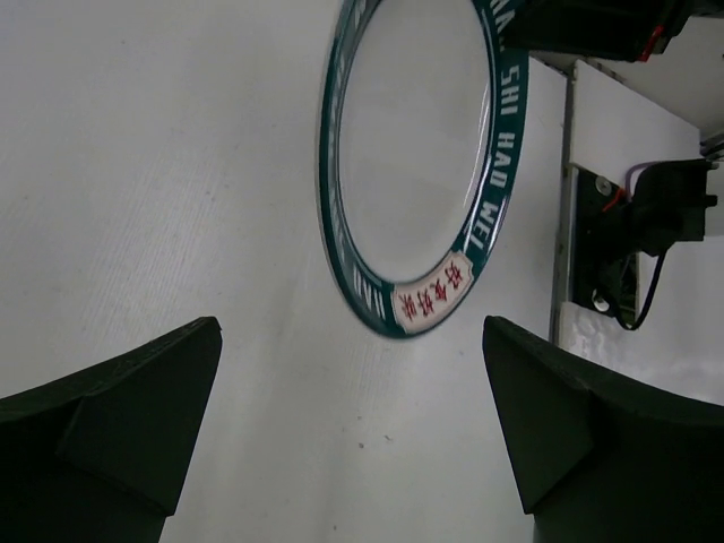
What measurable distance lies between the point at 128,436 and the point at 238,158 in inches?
14.63

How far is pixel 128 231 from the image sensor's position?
14.57 inches

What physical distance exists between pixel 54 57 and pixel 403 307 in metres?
0.388

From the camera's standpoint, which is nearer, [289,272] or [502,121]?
[502,121]

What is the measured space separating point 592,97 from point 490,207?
504mm

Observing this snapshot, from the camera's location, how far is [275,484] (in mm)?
368

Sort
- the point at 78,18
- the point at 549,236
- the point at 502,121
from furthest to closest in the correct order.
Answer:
the point at 549,236 > the point at 78,18 > the point at 502,121

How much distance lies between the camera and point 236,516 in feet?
1.150

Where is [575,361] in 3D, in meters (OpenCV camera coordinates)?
(0.049, 0.019, 0.103)

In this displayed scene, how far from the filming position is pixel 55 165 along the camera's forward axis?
1.183 feet

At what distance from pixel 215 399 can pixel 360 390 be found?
0.130 m

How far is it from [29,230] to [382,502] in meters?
0.372

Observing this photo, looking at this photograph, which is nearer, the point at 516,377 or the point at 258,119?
the point at 516,377

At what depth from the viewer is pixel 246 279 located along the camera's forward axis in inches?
15.67

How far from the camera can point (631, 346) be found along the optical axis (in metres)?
0.565

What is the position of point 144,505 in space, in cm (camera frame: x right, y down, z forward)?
(-5.0, 5.1, 9.8)

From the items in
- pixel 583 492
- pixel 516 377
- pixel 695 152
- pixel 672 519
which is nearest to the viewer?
pixel 672 519

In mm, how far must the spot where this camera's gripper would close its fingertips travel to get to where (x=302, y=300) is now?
270

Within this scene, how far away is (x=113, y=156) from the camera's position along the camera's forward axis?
1.247ft

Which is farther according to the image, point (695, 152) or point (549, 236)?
point (695, 152)

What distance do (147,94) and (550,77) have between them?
544 mm

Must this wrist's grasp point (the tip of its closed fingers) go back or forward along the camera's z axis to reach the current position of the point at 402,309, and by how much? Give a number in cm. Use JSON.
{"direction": "forward", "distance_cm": 7.6}

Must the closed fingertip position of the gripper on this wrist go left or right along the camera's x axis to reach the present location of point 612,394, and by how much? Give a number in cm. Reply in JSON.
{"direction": "right", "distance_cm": 5.2}

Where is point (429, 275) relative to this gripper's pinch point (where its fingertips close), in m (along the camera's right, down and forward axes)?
(0.042, -0.018, 0.102)

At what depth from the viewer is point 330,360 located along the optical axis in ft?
1.350

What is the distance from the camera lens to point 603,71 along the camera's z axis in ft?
2.237

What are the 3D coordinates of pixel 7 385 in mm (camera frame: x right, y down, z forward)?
(-257, 77, 314)
